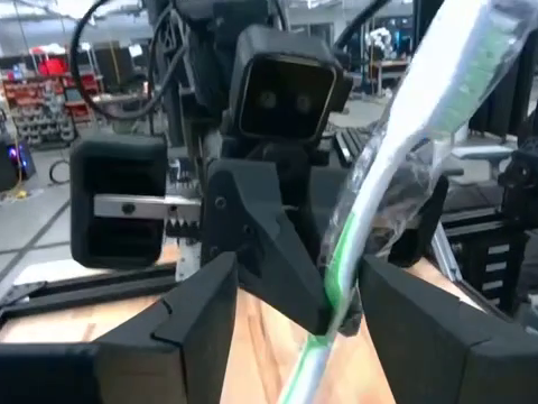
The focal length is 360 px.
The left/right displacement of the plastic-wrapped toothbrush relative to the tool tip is 4.3cm to the right.
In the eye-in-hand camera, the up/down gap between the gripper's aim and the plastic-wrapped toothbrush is 6.6cm up.
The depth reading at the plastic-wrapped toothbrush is 8.9cm.
